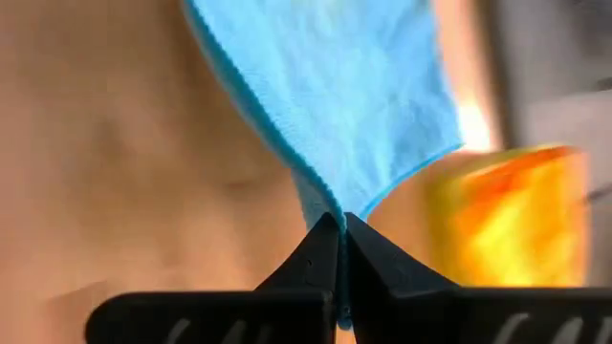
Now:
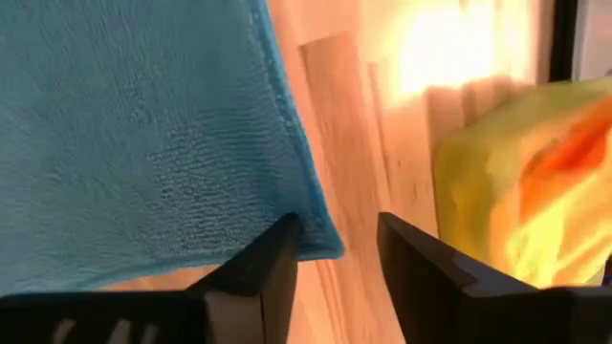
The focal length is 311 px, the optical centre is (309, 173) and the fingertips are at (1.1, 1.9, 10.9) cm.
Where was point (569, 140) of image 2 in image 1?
[497, 179]
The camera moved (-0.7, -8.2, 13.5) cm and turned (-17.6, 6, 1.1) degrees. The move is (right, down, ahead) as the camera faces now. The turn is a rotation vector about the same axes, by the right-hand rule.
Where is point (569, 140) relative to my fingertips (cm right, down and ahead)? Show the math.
In image 1: (497, 179)
Lens distortion: small
Without the rotation = (497, 179) rotated by (17.6, -6, -1.1) degrees = (461, 80)
Shift in x = 461 - 569 = -108 px
Pixels from centre = 461 - 309 = 152 px
Depth = (focal length × move right - pixels from centre × move ahead) / shift = (311 × (-0.7) - 152 × 13.5) / (-108) = (-217.7 - 2052) / (-108) = -2269.7 / (-108) = 21.0 cm
Right of the camera ≈ 17.8 cm
Down from the camera ≈ -2.2 cm
From the fingertips = (right, down, depth) - fingertips = (17.8, -2.2, 21.0) - (1.1, 1.9, 10.9) = (16.7, -4.1, 10.1) cm
Between the fingers? no
